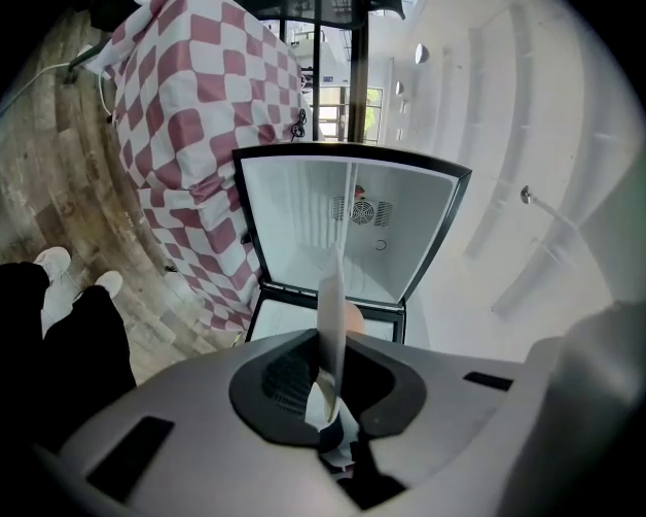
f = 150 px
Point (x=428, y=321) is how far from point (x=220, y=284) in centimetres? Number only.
235.2
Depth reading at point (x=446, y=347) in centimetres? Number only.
148.6
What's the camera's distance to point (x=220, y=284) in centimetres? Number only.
40.8
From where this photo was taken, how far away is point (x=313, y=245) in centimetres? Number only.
63.0
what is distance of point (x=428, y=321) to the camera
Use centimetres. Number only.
179.0
